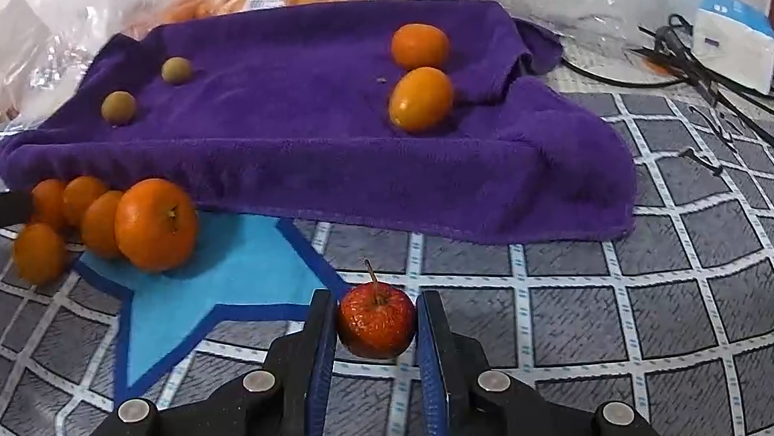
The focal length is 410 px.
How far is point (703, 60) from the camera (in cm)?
27.7
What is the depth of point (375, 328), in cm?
10.6
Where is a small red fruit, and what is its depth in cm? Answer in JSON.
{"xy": [374, 321], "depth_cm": 10.7}
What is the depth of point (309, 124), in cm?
24.0
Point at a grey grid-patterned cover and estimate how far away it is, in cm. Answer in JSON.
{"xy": [669, 312], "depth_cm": 13.0}
